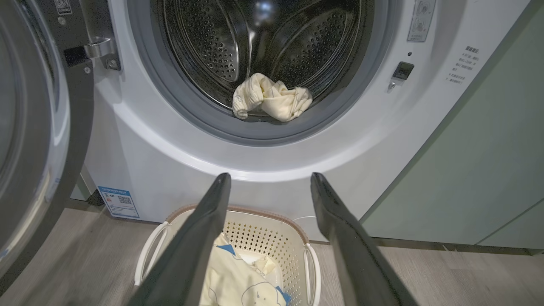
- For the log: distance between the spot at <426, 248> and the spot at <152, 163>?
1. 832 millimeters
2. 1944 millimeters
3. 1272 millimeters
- 1.
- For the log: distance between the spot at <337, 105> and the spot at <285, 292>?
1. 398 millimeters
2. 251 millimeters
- 1.
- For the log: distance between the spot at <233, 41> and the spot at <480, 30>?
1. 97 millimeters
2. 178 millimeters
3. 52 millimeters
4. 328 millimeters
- 4.
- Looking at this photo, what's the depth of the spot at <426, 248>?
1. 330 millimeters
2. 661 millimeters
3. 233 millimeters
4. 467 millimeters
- 2.
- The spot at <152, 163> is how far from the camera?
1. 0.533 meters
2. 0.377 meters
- 2.
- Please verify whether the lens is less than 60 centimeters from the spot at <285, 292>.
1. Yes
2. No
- 1.
